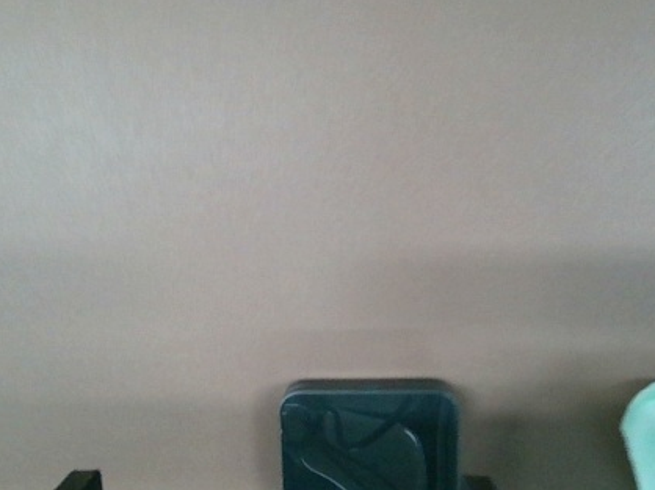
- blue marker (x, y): Not in this picture
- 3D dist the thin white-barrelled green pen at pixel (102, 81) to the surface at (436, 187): Not in view
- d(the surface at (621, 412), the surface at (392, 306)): 0.10 m
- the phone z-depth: 0.24 m
